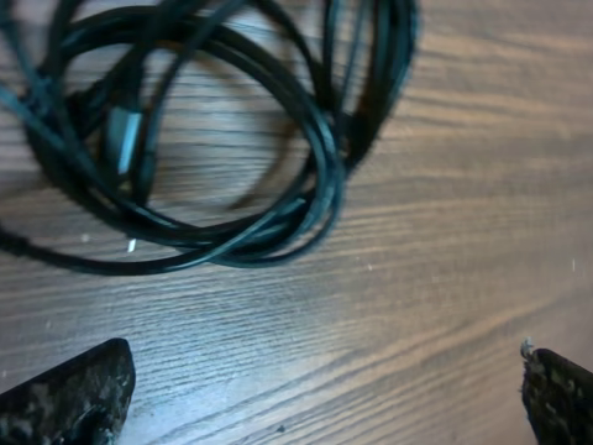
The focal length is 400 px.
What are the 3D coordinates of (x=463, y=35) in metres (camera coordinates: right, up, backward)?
(0.084, 0.093, -0.192)

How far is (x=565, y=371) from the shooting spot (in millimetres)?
76

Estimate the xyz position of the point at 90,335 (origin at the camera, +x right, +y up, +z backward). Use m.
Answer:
(-0.085, -0.047, -0.175)

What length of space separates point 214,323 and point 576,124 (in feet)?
0.773

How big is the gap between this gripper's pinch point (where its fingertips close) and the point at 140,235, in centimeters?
9.1

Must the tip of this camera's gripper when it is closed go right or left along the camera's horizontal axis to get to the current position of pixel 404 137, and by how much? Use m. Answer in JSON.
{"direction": "right", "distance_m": 0.046}

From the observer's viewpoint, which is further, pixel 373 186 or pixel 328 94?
pixel 373 186

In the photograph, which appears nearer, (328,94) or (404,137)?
(328,94)

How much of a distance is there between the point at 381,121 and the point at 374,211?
0.146 feet

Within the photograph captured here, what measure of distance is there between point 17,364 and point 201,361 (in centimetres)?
7.1

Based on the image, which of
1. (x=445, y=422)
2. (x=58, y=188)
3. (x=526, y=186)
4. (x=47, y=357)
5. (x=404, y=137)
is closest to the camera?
(x=58, y=188)

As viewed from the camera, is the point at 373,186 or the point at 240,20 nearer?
the point at 240,20

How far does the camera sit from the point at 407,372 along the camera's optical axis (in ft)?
0.761

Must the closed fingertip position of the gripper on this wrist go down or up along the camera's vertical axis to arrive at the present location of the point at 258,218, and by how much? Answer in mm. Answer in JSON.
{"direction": "up", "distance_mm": 35}

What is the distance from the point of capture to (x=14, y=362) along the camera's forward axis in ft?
0.554

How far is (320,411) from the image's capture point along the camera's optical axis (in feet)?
0.721

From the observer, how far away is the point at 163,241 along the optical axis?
151mm

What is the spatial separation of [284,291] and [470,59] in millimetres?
149

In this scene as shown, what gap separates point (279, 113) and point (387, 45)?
0.058m

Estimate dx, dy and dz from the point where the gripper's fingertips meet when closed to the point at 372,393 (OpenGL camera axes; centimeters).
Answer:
(3.6, -6.5, -13.3)

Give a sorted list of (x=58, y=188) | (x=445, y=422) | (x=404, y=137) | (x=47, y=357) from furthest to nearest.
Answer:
(x=445, y=422)
(x=404, y=137)
(x=47, y=357)
(x=58, y=188)

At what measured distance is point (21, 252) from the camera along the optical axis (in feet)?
0.517

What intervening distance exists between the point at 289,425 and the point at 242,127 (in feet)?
0.513

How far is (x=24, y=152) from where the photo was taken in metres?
0.153

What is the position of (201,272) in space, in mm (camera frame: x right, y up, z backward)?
(-41, -22, -182)

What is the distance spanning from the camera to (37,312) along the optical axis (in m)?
0.167

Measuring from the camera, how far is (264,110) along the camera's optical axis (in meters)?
0.174
